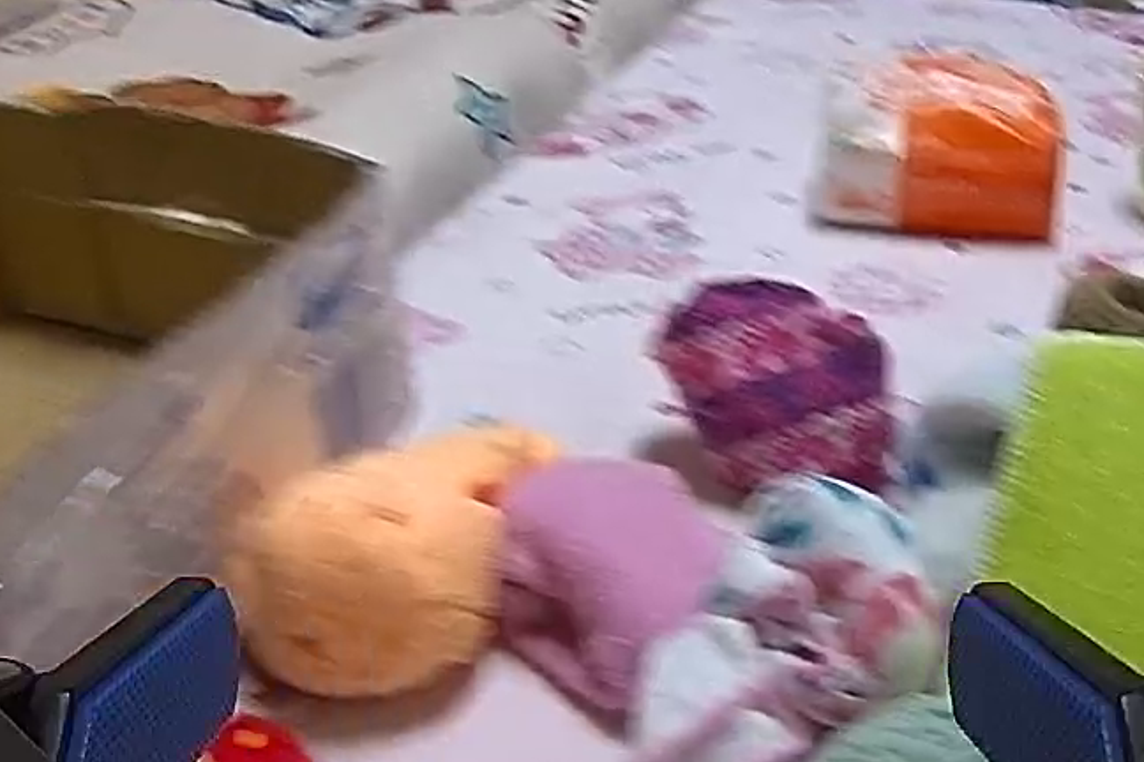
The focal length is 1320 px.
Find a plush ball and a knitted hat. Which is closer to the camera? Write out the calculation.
Plush ball: at (373, 563), depth: about 34.8 cm
Knitted hat: at (782, 378), depth: about 42.4 cm
Compare the depths: 34.8 < 42.4
Closer: plush ball
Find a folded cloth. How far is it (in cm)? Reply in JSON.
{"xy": [611, 572], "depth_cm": 35.4}
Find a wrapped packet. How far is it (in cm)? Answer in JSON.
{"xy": [947, 170], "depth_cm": 60.9}
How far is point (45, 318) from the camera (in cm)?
51.1
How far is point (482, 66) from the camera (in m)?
1.24
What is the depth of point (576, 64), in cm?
139.7
